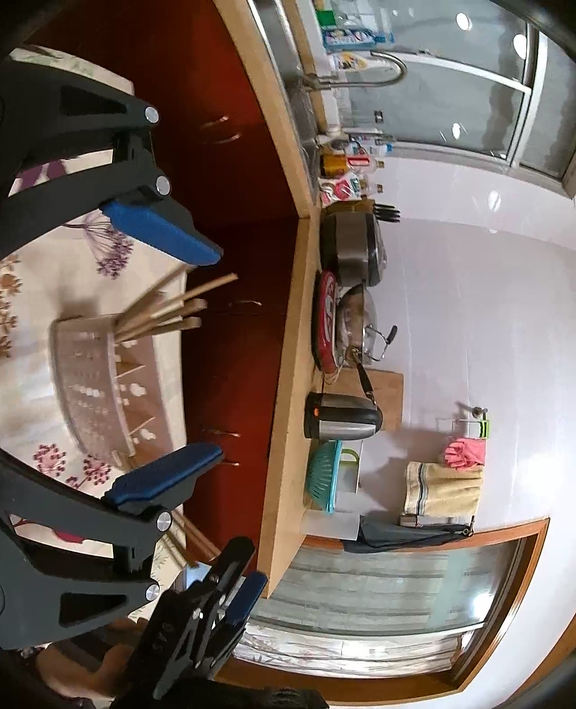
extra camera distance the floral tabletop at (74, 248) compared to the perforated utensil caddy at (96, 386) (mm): 39
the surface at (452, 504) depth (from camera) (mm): 853
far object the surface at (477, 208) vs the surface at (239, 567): surface at (477, 208)
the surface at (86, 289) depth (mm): 288
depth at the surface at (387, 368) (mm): 1172
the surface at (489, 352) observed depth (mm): 1069
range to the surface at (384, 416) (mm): 1087
